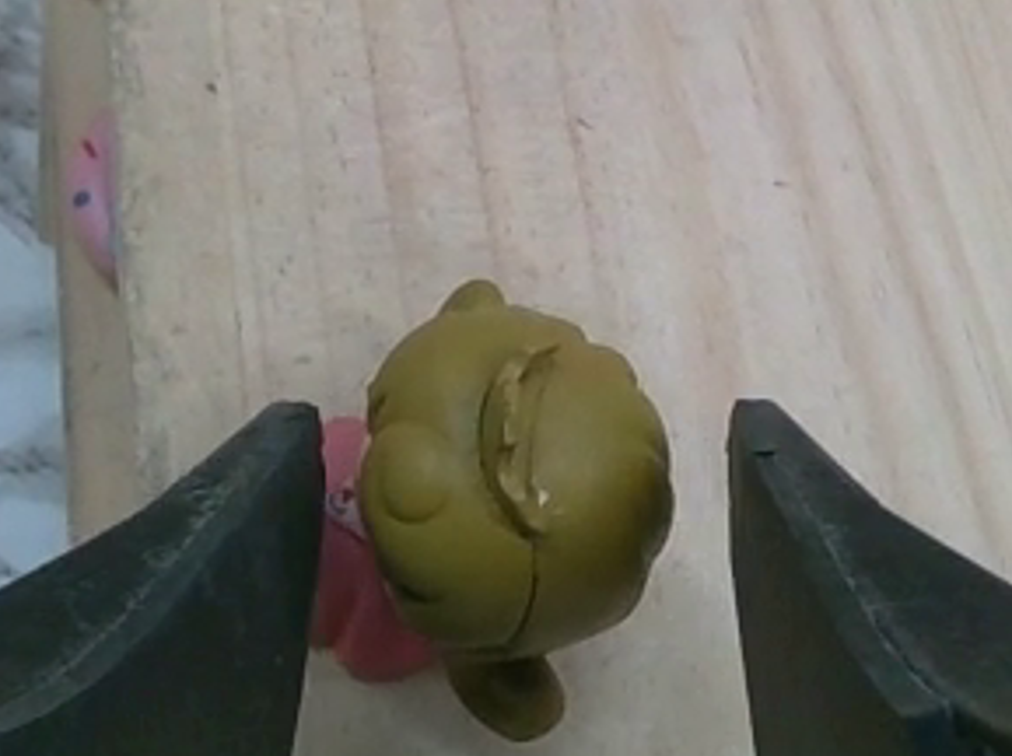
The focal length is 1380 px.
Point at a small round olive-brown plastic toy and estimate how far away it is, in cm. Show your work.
Position in the image: (520, 460)
Endpoints: (414, 627), (600, 347)
Span in pixels = sqrt((600 - 414)^2 + (627 - 347)^2) = 336 px
Actual span ≈ 3.2 cm
Depth = focal length * actual span / span in pixels = 1380 * 3.2 / 336 = 13.1 cm
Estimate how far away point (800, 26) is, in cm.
22.9
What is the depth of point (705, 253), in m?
0.21
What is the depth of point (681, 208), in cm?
20.7
